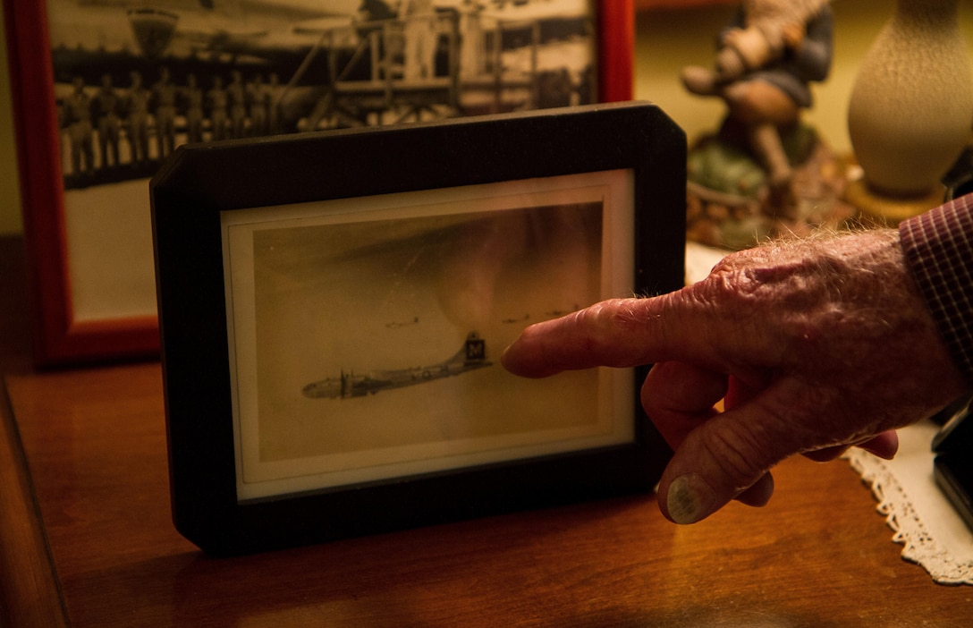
The framed photograph of airplane at (x=404, y=318) lies at a distance from the black picture frame at (x=388, y=173) of about 2.6 inches.
The true width of the framed photograph of airplane at (x=404, y=318) is 9.4 inches.
The real-world width of the black picture frame at (x=388, y=173) is close to 9.7 inches.
